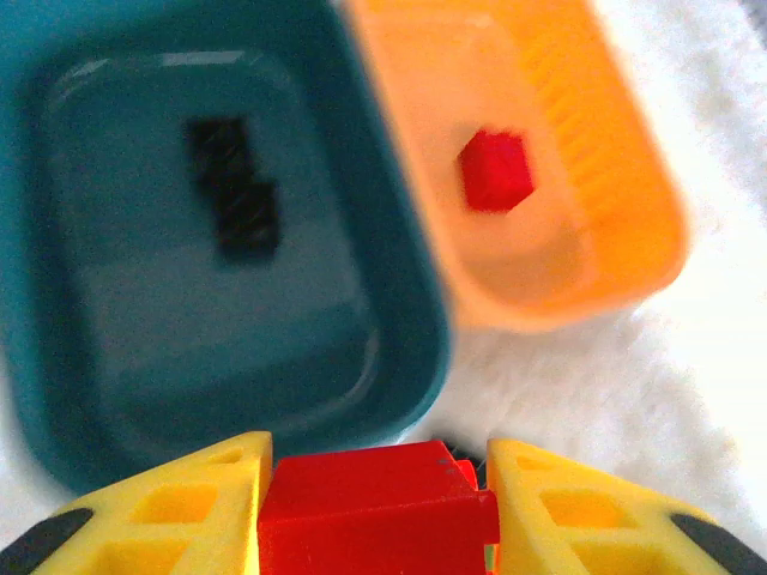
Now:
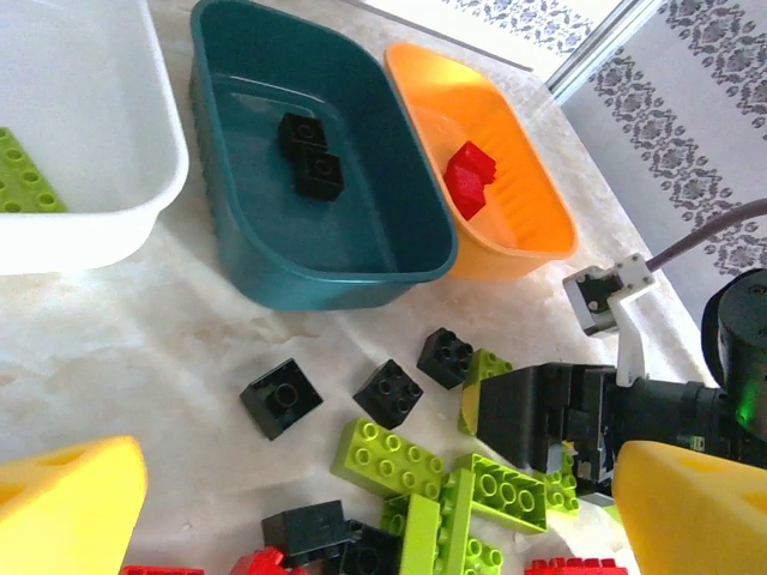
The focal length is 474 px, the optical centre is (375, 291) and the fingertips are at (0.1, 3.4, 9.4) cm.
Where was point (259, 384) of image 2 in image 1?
out of view
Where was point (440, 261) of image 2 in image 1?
[420, 393]
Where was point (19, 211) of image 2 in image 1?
out of view
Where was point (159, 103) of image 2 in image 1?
out of view
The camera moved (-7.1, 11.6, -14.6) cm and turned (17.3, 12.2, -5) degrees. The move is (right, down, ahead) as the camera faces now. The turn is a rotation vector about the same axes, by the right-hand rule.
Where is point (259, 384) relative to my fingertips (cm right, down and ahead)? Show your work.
In image 1: out of view, so can't triangulate
Depth ≈ 25.4 cm
Right of the camera = (x - centre x) * depth / focal length = (259 - 375) * 25.4 / 474 = -6.2 cm
Down from the camera = (y - centre y) * depth / focal length = (384 - 291) * 25.4 / 474 = 5.0 cm
From the fingertips = (right, down, depth) - fingertips = (-6.2, 5.0, 25.4) - (0.1, 3.4, 9.4) = (-6.3, 1.6, 16.0) cm
Would closing now pinch that exact spot? no
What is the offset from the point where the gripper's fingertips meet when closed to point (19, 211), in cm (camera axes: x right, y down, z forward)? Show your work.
In image 1: out of view, so can't triangulate
Depth ≈ 23.9 cm
Right of the camera ≈ -18.2 cm
Down from the camera ≈ -4.1 cm
From the fingertips = (right, down, depth) - fingertips = (-18.2, -4.1, 23.9) - (0.1, 3.4, 9.4) = (-18.3, -7.5, 14.5) cm
Would closing now pinch that exact spot? no
